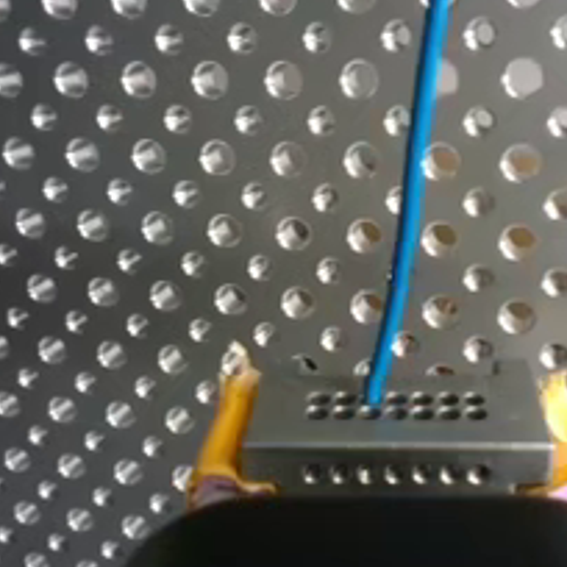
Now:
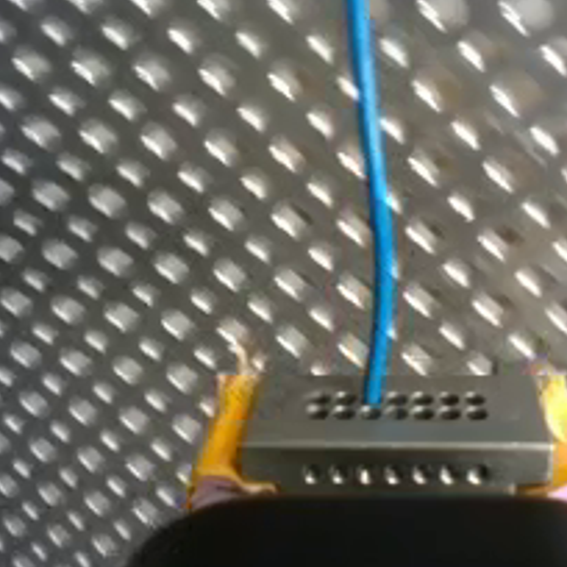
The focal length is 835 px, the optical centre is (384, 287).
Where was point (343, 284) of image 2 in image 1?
hidden
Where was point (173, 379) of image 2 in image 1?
hidden
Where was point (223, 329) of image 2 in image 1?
hidden
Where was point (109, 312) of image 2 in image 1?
hidden
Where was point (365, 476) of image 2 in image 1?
moved
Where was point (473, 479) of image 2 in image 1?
moved
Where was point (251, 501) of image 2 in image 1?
on the gripper
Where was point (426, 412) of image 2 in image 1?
on the gripper
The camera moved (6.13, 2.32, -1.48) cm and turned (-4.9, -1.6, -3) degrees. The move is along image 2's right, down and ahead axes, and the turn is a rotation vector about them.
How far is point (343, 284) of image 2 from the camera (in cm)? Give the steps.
Match in image 1: hidden, so can't triangulate
Depth by eye ≈ 24.2 cm
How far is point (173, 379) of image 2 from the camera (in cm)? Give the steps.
Match in image 1: hidden, so can't triangulate
Depth by eye ≈ 27.4 cm
